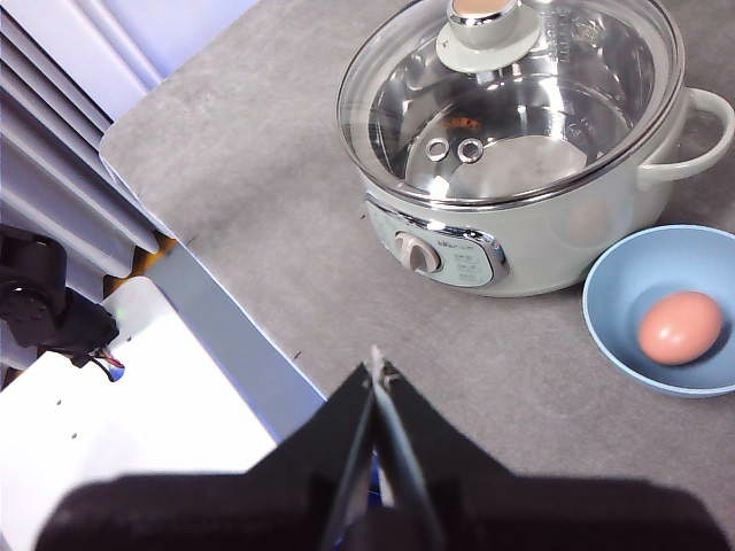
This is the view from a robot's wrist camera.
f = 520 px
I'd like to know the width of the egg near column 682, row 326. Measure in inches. Looks like 2.2 inches.
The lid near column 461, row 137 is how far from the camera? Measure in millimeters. Estimated at 476 millimeters.
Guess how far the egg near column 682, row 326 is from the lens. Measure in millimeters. The depth is 338 millimeters.
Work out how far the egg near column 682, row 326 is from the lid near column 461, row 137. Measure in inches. Just about 9.6 inches.
